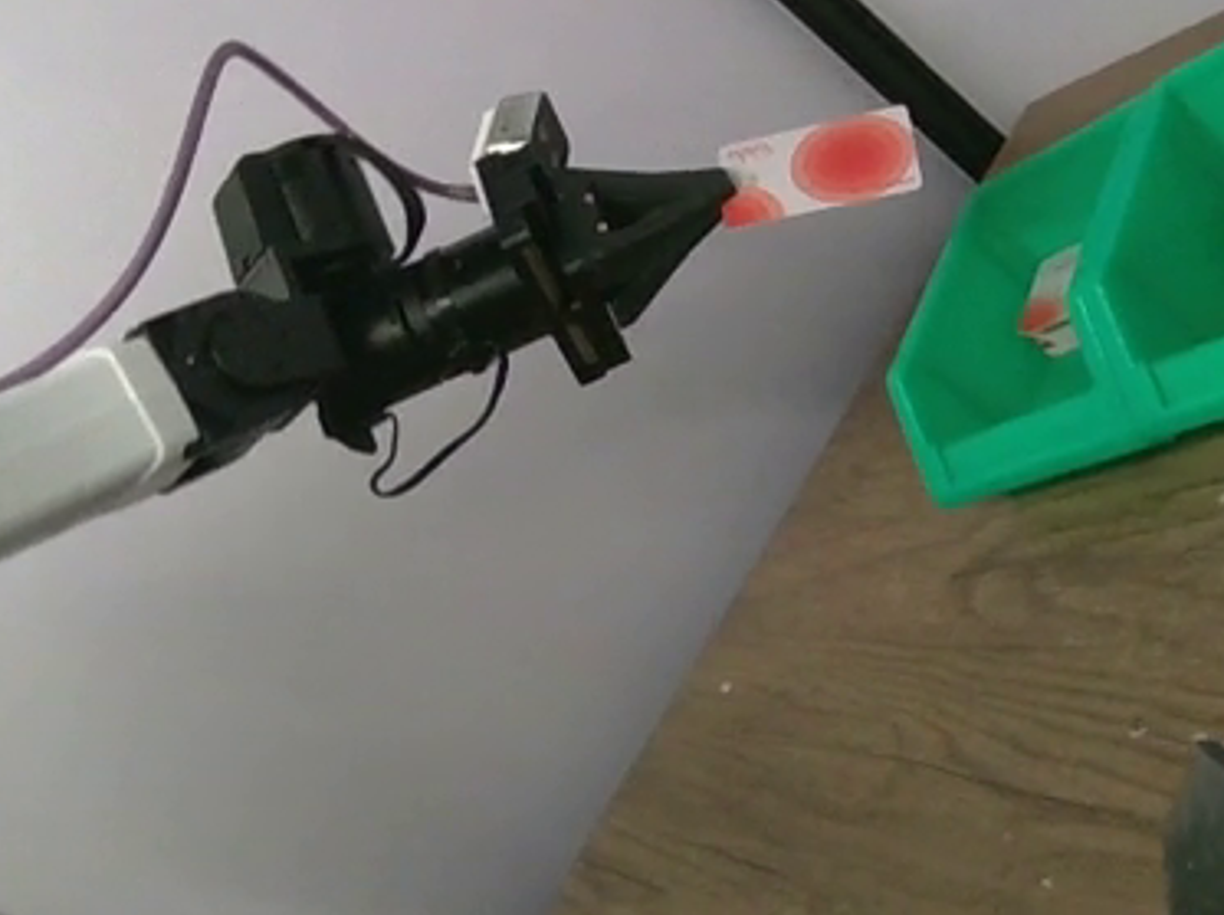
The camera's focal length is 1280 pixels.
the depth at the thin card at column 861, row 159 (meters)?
0.549 m
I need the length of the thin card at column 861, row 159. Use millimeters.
78 mm
